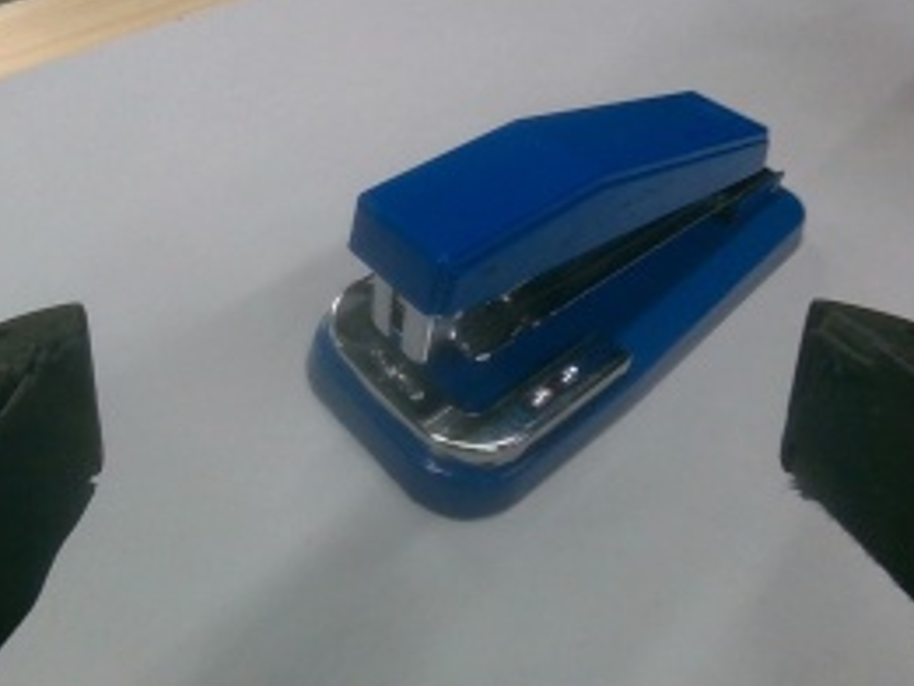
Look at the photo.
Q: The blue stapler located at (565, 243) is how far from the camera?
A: about 14.0 centimetres
